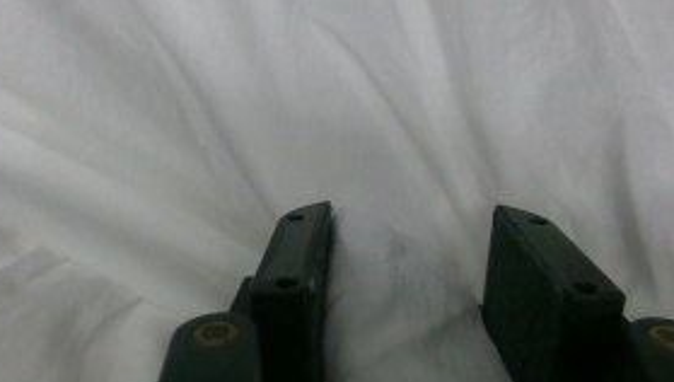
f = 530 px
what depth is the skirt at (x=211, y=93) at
138mm
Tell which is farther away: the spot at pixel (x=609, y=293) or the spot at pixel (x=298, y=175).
the spot at pixel (x=298, y=175)
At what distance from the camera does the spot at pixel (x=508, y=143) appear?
133mm
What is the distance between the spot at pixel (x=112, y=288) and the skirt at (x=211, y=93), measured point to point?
54mm
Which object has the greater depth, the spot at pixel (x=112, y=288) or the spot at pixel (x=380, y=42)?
the spot at pixel (x=380, y=42)
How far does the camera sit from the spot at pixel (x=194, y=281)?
120mm
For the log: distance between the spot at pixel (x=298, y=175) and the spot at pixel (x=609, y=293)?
79mm
